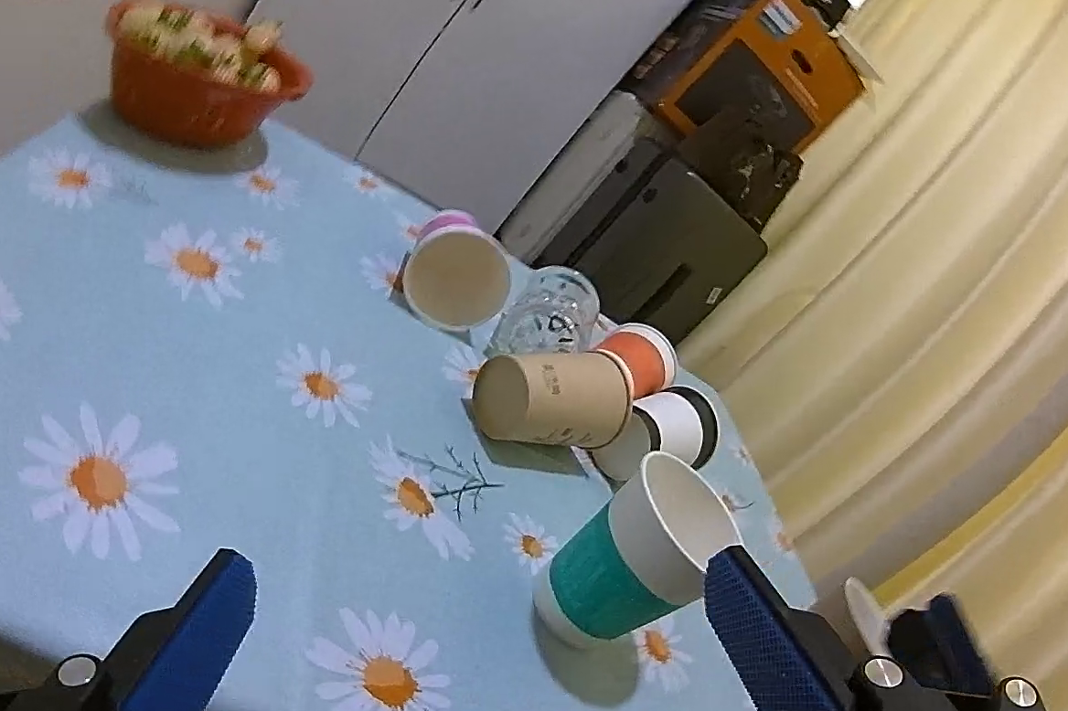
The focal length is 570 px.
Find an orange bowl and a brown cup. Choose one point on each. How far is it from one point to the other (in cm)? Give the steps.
Orange bowl: pixel (173, 101), depth ≈ 30.6 cm
Brown cup: pixel (524, 398), depth ≈ 32.1 cm
Difference across the image ≈ 31.2 cm
Depth difference = 32.1 - 30.6 = 1.5 cm
Total distance = sqrt(difference across the image^2 + depth difference^2) = sqrt(31.2^2 + 1.5^2) = 31.2 cm
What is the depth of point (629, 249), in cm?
128.9
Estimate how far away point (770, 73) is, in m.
1.174
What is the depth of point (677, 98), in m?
1.253
